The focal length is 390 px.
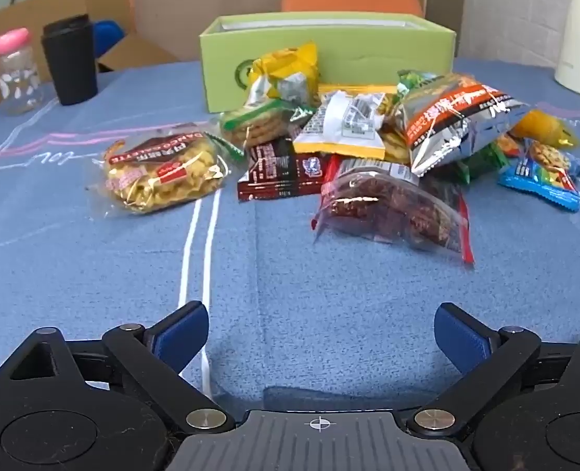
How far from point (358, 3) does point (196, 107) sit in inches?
23.61

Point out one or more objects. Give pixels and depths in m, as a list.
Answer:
- pink-capped bottle [16, 72]: 0.448 m
- black cup [70, 61]: 0.446 m
- paper bag [213, 1]: 0.846 m
- open green box [327, 46]: 0.370 m
- silver-orange bag [458, 118]: 0.227 m
- yellow cookie bag [161, 173]: 0.265 m

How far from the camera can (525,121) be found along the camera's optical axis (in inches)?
12.53

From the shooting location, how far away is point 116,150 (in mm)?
290

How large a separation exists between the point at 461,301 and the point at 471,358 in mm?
96

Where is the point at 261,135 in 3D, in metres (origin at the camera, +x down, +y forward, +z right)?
(-0.075, 0.287, -0.022)

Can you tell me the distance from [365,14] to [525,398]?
0.55m

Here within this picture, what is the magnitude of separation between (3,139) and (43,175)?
0.19m

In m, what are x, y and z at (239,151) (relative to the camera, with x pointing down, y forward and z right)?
(-0.063, 0.284, -0.039)

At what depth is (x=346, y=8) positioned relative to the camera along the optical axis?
31.10 inches

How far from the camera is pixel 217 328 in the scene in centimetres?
19.2

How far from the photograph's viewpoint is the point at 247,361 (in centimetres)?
17.6

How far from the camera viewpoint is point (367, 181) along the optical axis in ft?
0.78

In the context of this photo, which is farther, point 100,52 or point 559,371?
point 100,52

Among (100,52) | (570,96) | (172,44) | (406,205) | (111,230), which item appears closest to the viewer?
(406,205)

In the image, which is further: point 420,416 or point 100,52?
point 100,52

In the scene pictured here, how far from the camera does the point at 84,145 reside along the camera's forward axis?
369mm

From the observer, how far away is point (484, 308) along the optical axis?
19.0cm
